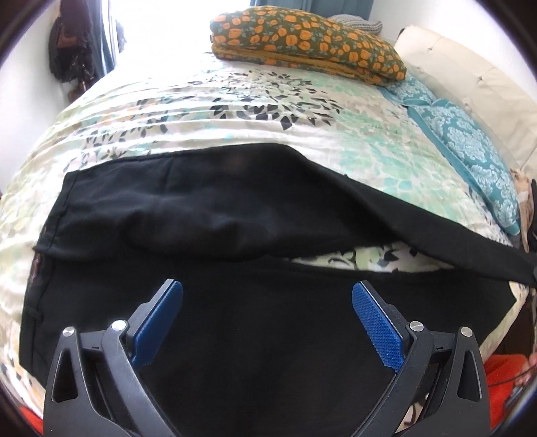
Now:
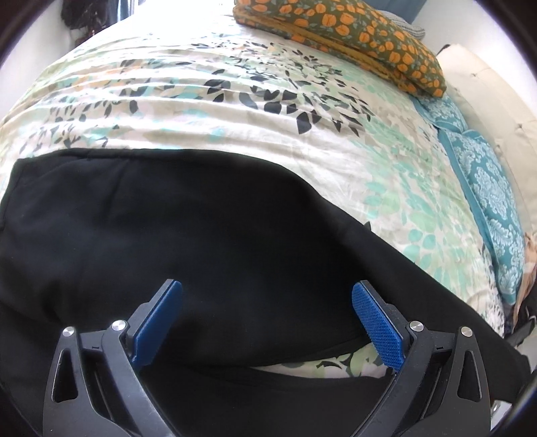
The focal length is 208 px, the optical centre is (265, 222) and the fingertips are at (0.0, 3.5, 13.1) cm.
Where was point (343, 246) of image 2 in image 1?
[334, 188]
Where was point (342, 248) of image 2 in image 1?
[334, 190]
